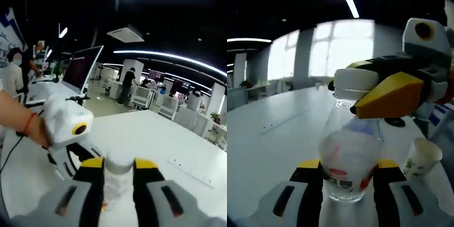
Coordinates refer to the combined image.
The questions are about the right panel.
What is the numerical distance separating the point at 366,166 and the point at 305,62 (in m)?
3.19

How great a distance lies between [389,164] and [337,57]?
2716mm

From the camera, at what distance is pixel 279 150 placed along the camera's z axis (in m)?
0.21

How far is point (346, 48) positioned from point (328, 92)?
182.9 cm

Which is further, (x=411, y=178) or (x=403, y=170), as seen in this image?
(x=403, y=170)

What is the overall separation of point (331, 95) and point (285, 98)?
0.39 m

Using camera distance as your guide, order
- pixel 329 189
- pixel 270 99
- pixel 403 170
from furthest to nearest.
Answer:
pixel 270 99 > pixel 403 170 > pixel 329 189

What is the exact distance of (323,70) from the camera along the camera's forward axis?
2566 millimetres

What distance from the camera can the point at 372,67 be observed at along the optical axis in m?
0.09

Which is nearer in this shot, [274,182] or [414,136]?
[274,182]

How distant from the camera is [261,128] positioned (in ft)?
0.94

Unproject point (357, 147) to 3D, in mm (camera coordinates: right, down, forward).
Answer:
(12, 25, 70)

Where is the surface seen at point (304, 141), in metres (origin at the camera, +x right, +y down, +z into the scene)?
(-0.100, 0.079, 0.260)

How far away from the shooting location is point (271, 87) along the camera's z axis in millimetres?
2348

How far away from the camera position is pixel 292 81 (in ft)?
9.65

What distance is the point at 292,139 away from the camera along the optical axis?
10.28 inches

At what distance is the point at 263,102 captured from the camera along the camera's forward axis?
0.60 m
